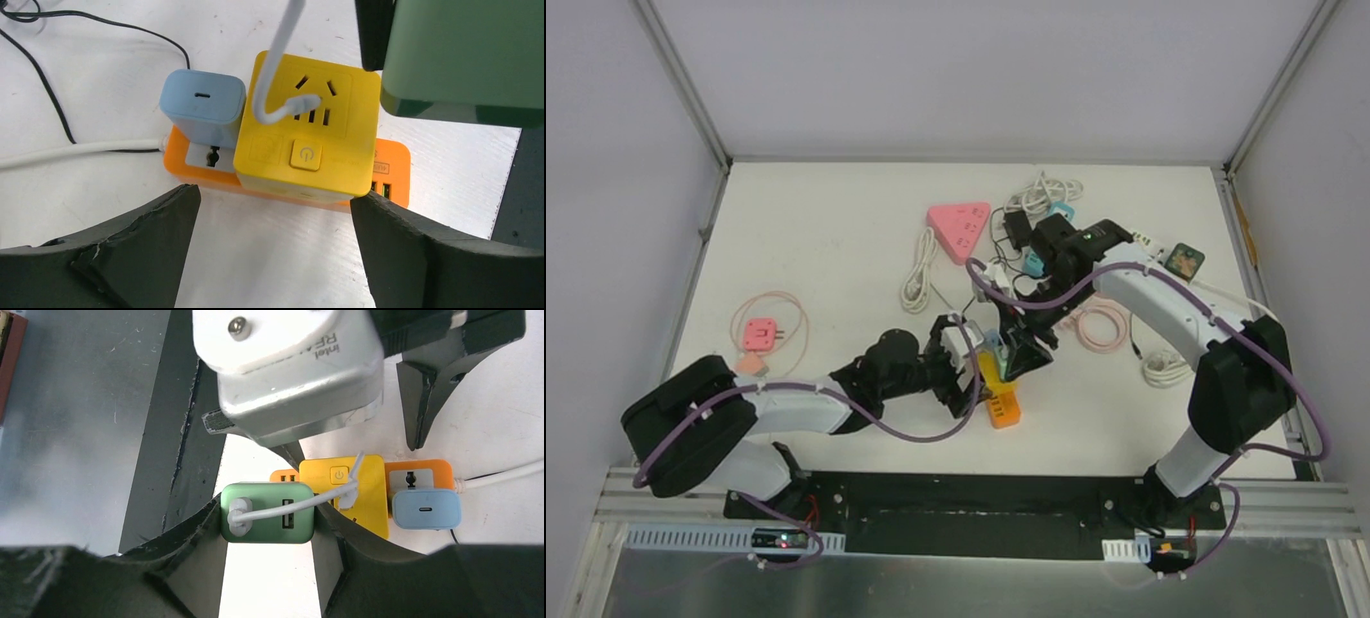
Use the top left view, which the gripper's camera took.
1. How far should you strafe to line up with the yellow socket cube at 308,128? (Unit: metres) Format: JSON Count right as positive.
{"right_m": 0.016}
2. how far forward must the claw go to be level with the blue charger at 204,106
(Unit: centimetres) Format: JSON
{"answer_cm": 2.4}
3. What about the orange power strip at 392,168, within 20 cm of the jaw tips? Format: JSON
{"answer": true}
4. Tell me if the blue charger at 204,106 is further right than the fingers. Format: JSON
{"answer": false}
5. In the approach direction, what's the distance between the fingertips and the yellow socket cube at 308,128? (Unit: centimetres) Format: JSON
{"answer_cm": 0.8}
